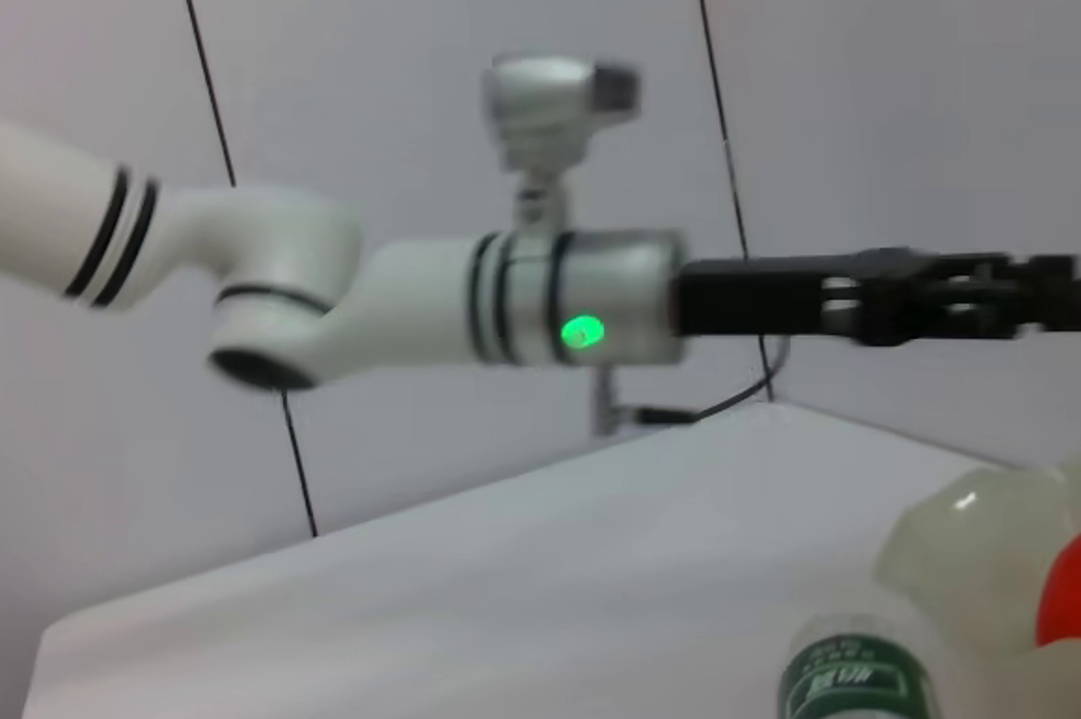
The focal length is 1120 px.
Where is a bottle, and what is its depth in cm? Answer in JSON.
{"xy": [847, 677], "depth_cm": 39.3}
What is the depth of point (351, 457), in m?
0.871
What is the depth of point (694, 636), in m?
0.582
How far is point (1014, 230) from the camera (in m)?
0.681
